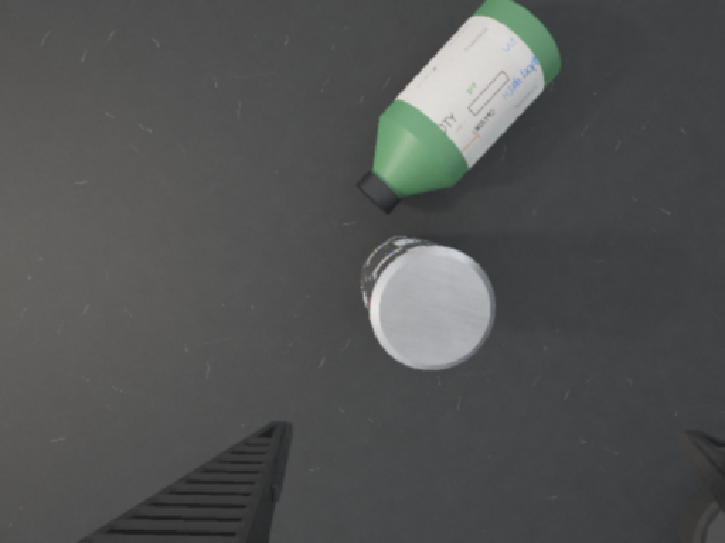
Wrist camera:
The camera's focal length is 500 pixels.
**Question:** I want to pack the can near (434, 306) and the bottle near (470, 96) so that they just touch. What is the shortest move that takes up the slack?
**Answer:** Around 2 cm

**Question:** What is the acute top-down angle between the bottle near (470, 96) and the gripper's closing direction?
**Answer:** Around 48°

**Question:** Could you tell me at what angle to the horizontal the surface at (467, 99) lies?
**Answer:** Around 1°

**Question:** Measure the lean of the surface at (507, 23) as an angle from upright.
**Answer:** Around 66°

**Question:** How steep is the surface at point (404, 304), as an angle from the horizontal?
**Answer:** Around 0°

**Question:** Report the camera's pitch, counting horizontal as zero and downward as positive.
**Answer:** Around 83°

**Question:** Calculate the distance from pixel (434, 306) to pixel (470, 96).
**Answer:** Around 13 cm

